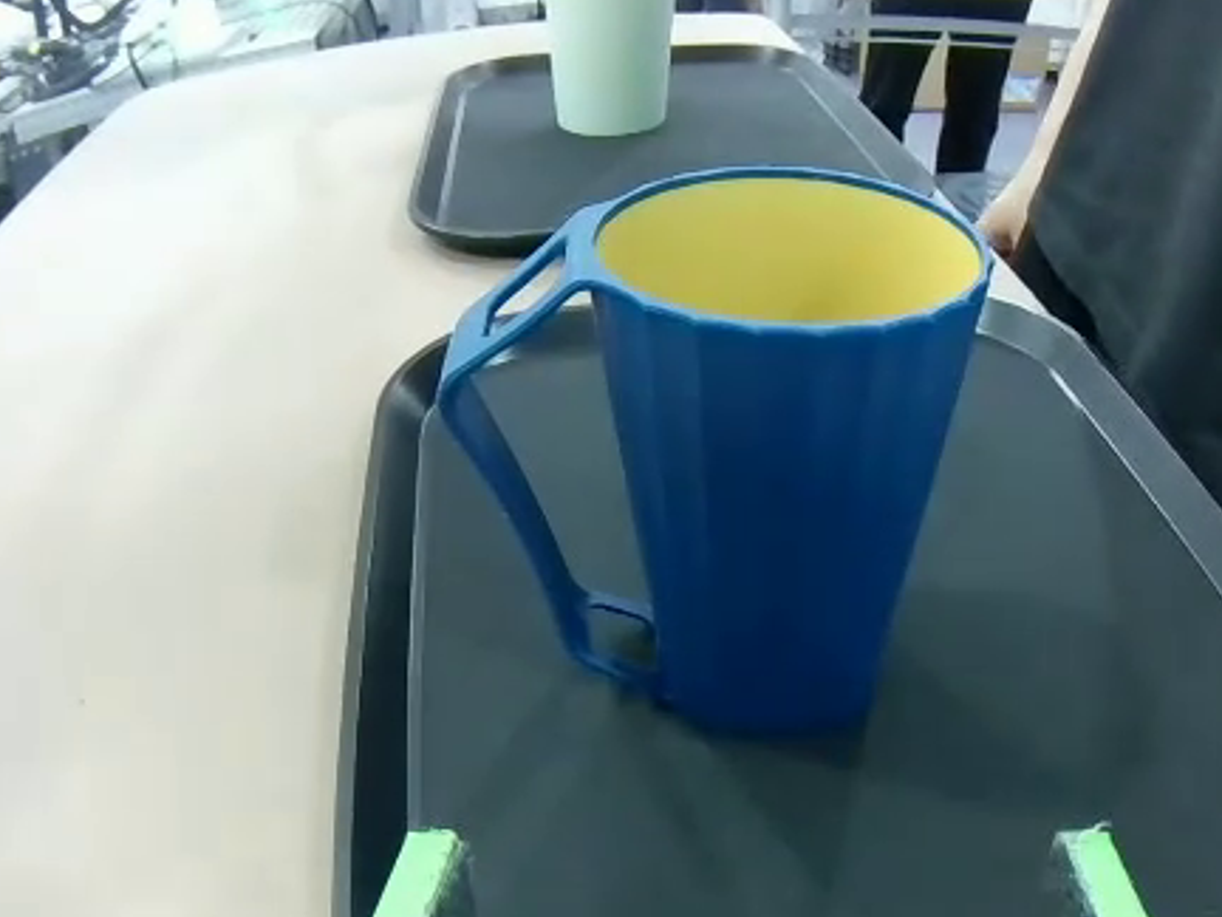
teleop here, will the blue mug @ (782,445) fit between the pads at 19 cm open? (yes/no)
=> yes
